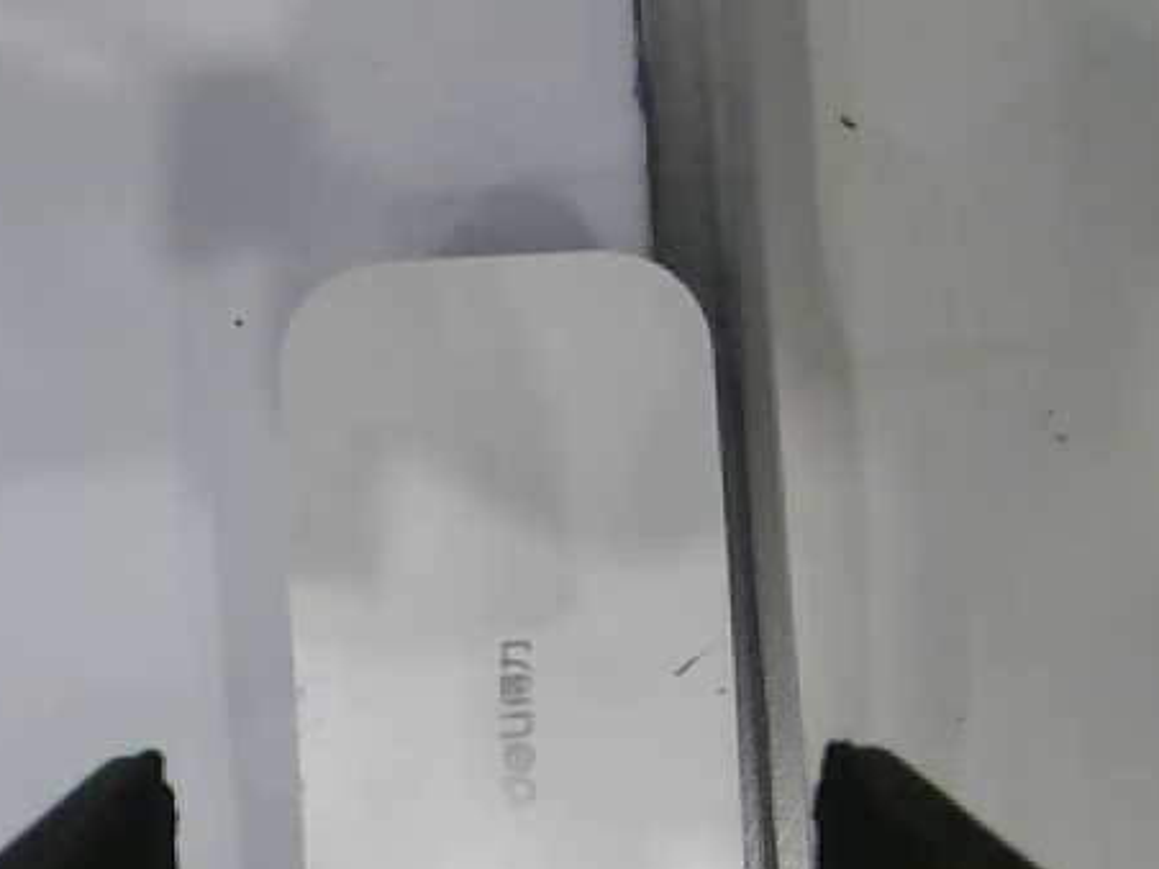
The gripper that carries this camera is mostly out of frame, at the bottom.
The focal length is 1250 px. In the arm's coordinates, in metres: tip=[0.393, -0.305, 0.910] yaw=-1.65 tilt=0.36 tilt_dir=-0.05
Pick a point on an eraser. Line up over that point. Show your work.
Eraser: at (511, 708)
Spot straight below the gripper: (486, 732)
Offset right in the image ≈ 0.003 m
Offset up in the image ≈ 0.003 m
Image right, in the arm's axes = (cos(yaw), sin(yaw)) = (cos(-1.65), sin(-1.65)) = (-0.079, -0.997)
Image up, in the arm's axes = (-sin(yaw), cos(yaw)) = (0.997, -0.079)
Move = offset right · image right + offset up · image up = 0.003 · (-0.079, -0.997) + 0.003 · (0.997, -0.079) = (0.003, -0.003) m
New position = tip + move = (0.393, -0.305) + (0.003, -0.003) = (0.396, -0.308) m
Distance to move = √(0.003² + (-0.003)²) = 0.004 m
Already lined up (within 0.02 m)? 0.004 < 0.02, so yes
